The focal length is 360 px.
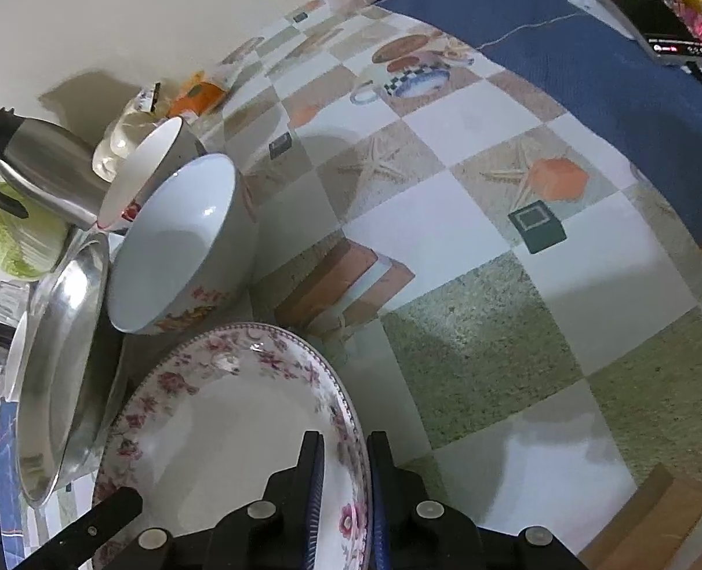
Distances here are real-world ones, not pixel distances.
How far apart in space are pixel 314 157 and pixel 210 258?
0.118 metres

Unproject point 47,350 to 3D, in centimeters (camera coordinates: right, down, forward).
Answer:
(-32.2, 5.2, 27.2)

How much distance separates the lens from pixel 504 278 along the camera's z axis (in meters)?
0.139

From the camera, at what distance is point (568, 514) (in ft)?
0.294

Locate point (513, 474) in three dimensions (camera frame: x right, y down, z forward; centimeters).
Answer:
(6.0, 6.6, 10.6)

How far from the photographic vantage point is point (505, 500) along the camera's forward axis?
0.102m

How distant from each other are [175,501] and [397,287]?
0.535ft

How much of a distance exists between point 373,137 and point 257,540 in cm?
21.8

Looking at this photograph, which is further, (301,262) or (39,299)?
(39,299)

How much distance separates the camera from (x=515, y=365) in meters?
0.123

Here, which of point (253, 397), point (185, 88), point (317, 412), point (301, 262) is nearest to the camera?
point (317, 412)

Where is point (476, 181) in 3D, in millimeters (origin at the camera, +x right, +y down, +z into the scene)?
(62, -54, 167)

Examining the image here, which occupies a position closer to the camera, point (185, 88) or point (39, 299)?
point (185, 88)

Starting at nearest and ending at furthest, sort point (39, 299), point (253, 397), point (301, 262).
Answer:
point (253, 397)
point (301, 262)
point (39, 299)

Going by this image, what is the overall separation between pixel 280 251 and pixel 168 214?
0.292ft

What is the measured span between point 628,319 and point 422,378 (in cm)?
8.9

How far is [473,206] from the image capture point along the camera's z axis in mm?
161

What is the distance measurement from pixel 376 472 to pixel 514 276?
97 millimetres

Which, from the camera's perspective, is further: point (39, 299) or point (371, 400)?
point (39, 299)

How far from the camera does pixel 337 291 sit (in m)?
0.175

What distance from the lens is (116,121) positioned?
16.84 inches

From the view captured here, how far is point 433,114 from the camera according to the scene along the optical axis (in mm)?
202

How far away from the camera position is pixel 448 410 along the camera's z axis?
0.127m
